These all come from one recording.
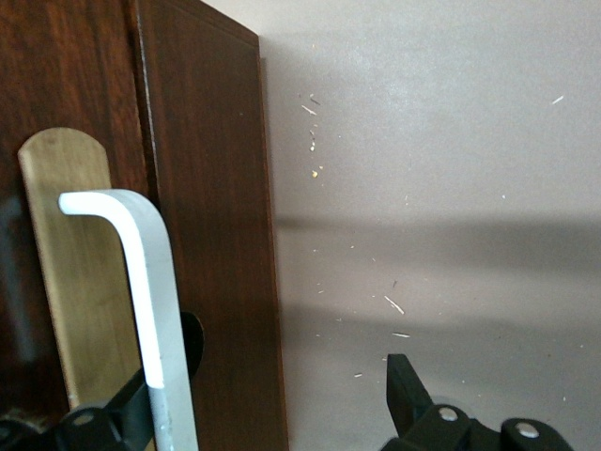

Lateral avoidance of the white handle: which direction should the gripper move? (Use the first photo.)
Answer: Right
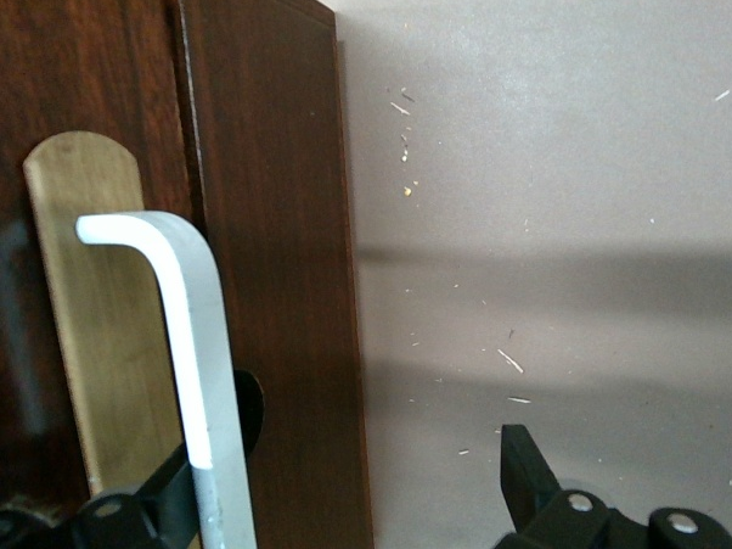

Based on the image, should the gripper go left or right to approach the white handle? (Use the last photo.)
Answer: Left
